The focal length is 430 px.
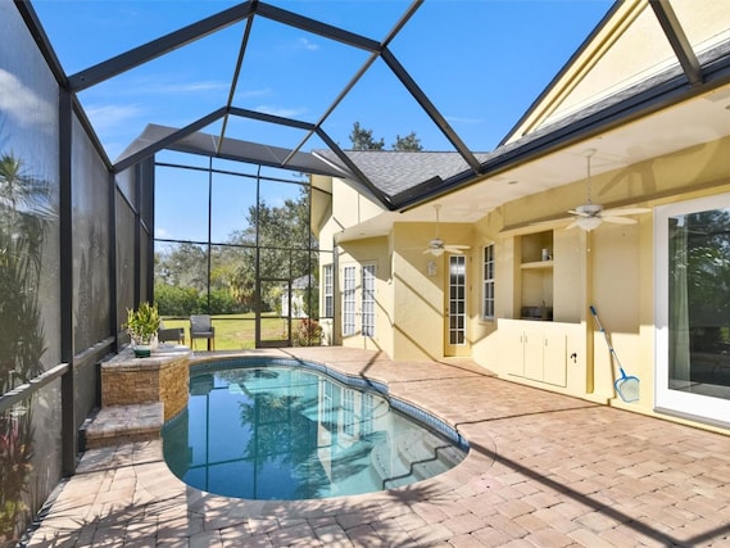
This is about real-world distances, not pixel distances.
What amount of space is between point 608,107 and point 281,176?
36.8 feet

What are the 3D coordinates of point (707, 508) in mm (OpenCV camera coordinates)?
(2496, 1710, 3125)

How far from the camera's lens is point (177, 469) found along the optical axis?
4.64 m

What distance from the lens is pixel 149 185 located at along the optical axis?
11.6 m

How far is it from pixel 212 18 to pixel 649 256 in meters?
6.08

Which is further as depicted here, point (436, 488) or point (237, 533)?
point (436, 488)

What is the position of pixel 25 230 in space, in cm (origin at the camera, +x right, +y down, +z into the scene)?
(-226, -29, 286)

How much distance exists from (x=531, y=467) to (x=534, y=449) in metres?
0.48

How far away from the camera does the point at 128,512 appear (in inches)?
122

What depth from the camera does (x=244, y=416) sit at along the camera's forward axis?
682cm

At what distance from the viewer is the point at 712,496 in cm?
332

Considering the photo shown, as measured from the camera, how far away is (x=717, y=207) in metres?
4.87

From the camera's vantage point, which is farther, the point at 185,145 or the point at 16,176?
the point at 185,145

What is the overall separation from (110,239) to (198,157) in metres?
7.07

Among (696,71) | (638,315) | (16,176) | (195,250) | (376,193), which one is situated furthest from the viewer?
(195,250)

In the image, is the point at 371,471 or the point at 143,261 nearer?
the point at 371,471

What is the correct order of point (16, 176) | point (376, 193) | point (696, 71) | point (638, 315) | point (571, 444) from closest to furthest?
point (16, 176) < point (696, 71) < point (571, 444) < point (638, 315) < point (376, 193)

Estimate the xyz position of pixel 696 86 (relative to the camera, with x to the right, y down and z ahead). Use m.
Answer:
(2.73, -1.55, 3.54)

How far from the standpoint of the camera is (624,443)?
4.53m

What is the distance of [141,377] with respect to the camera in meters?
5.75

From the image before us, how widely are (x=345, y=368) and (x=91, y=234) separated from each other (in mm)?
5506

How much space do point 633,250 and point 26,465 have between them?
22.1 ft

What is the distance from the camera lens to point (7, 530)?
2482 millimetres
